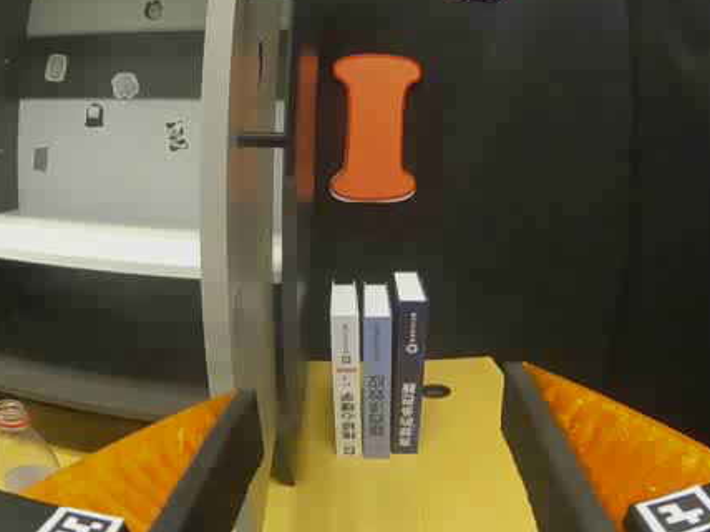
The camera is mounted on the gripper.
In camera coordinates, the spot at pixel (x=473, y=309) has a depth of 1065 millimeters.
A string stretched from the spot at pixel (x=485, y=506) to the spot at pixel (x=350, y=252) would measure 597 millimeters.
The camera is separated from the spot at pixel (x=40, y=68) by 715 millimeters.
